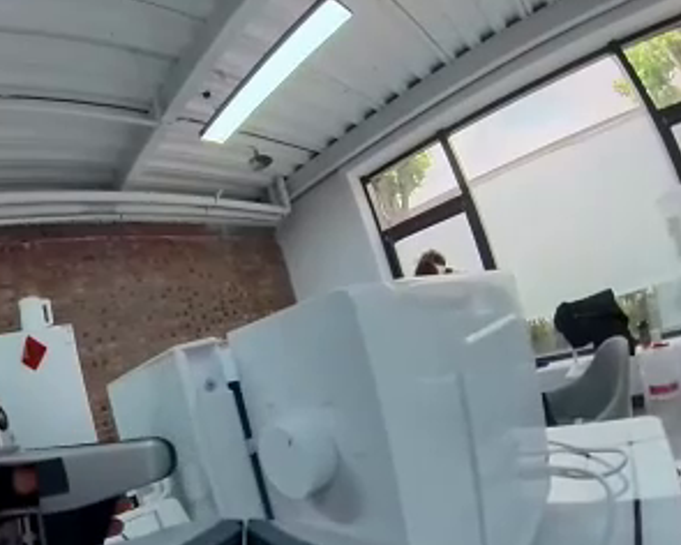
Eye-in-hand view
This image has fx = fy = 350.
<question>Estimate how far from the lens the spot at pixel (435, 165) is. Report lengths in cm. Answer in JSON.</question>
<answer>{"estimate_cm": 330.8}</answer>
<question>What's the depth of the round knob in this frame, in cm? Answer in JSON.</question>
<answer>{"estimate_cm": 13.4}</answer>
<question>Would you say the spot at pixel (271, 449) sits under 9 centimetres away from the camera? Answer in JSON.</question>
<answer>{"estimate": false}</answer>
